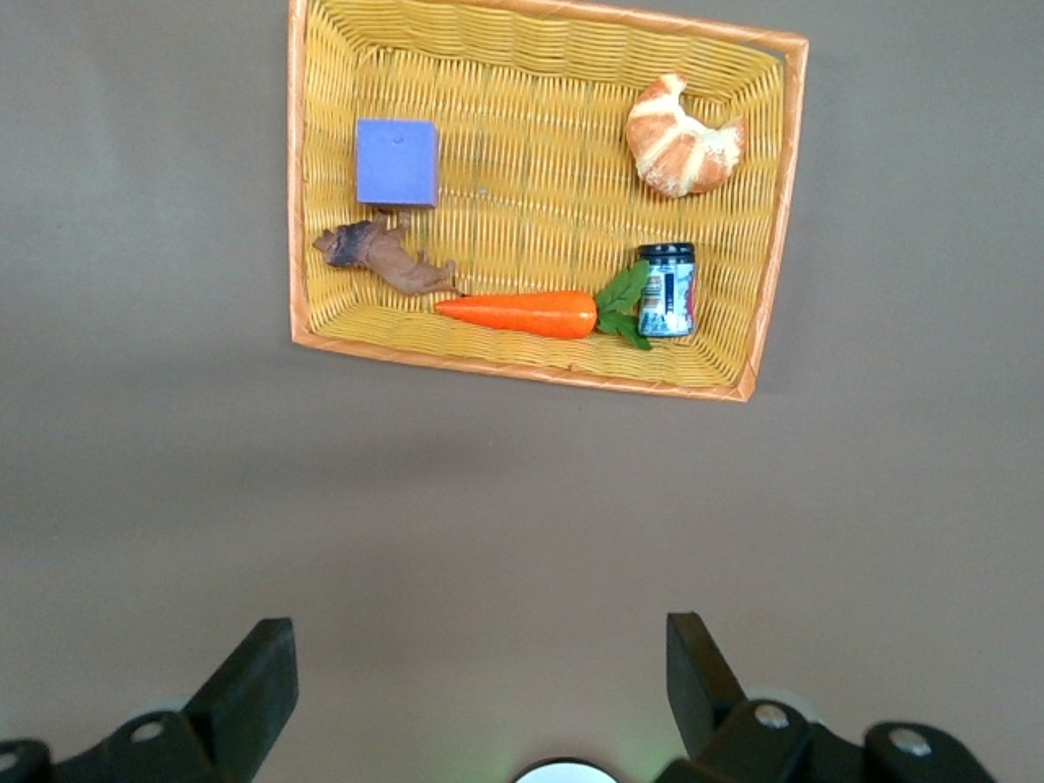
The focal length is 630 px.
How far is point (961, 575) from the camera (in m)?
0.64
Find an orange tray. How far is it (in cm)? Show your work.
Location: (765, 245)
Edge pixels: (288, 159), (787, 218)
Size in the image = sqrt((787 - 288)^2 + (218 - 159)^2) = 502 px
Real size ≈ 39.9 cm
Depth = focal length * real size / size in the image = 630 * 39.9 / 502 = 50.1 cm
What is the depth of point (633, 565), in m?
0.64
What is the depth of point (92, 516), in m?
0.62
